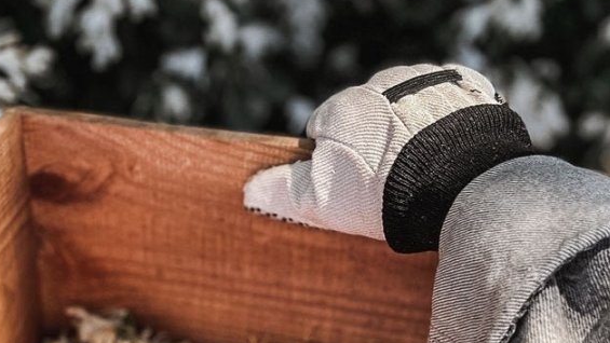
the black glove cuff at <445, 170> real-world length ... 8.7 cm
